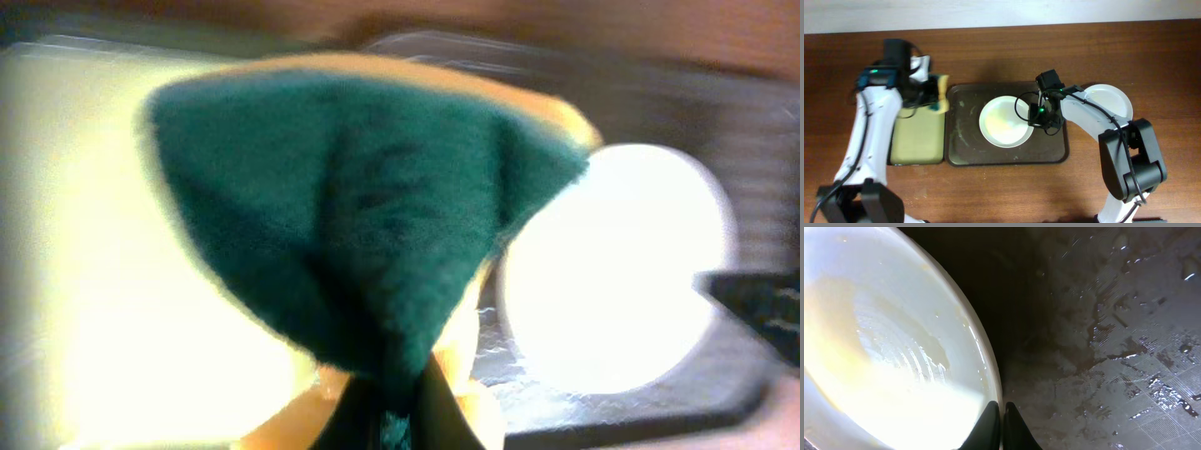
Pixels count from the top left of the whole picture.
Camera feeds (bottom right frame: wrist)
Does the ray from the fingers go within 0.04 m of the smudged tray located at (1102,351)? no
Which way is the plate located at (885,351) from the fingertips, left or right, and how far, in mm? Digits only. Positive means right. -70
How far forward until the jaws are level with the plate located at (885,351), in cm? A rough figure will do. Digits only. 3
